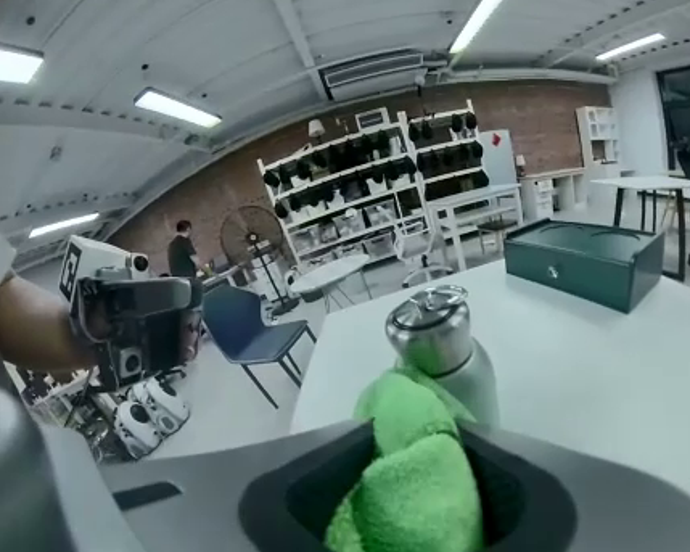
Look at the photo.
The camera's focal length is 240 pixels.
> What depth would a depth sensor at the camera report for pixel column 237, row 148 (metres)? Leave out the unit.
3.88
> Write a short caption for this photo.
Wrist camera view of a busy workshop
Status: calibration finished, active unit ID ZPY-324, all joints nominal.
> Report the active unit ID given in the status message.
The active unit ID is ZPY-324.
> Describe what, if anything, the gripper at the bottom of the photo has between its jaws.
A fuzzy green cloth appears between the dark jaws at the bottom of the photo.
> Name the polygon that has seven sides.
A heptagon
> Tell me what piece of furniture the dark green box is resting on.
The dark green box is on a white table.
